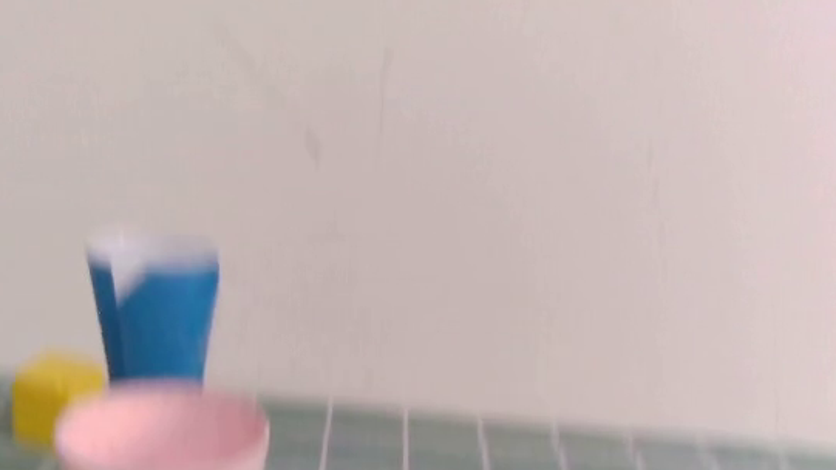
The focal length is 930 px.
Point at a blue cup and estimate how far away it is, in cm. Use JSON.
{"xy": [155, 283], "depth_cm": 41.5}
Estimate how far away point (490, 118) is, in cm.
56.2
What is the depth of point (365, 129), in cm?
56.2
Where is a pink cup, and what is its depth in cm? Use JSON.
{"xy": [163, 458], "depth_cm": 40.3}
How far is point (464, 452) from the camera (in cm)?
57.4
